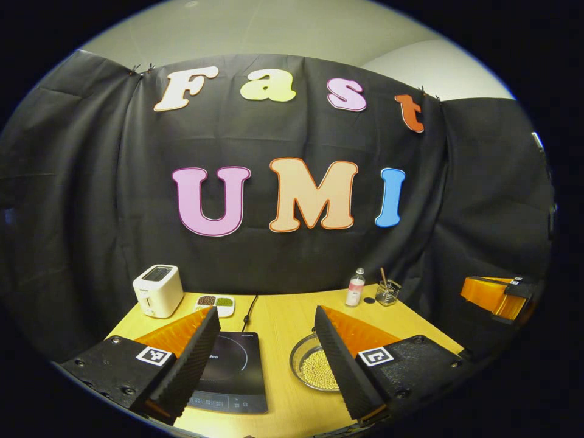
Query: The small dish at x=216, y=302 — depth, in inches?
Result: about 25.2 inches
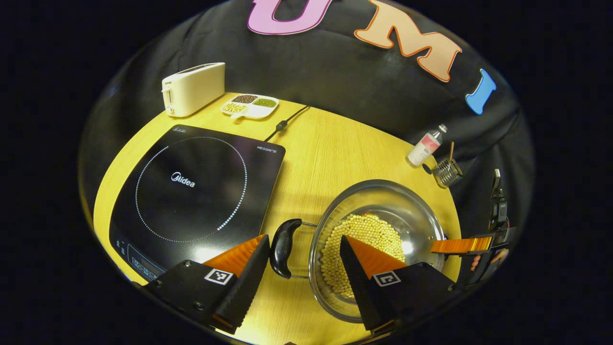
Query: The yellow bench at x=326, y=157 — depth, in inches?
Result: about 13.0 inches
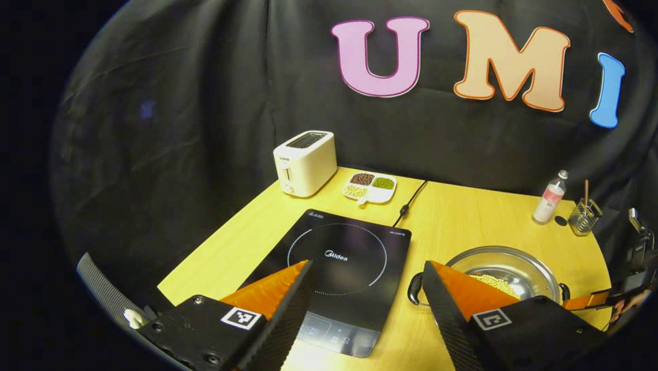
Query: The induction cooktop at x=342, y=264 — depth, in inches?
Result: about 14.9 inches
